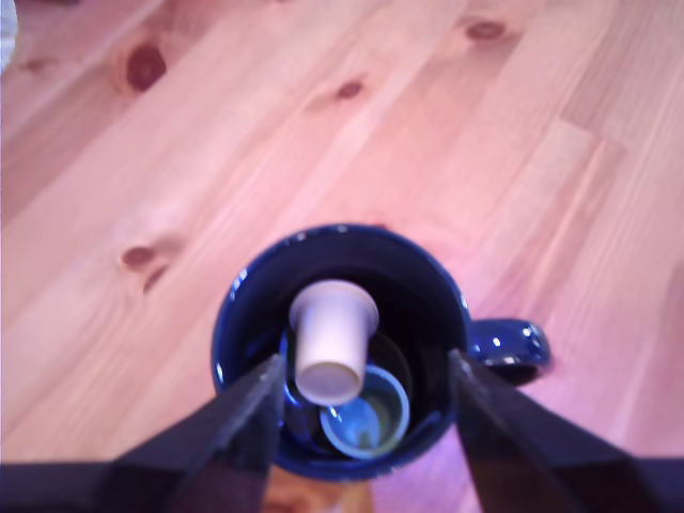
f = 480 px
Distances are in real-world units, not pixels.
As the crow flies, point (600, 464) to point (579, 29) is 14.2 inches.
Between point (196, 485) and point (438, 197), the one lying at greater depth is point (438, 197).
Point (579, 29) sits 13.3 inches from the camera.
A straight line from point (445, 216) to point (196, 485) would be 8.8 inches long.
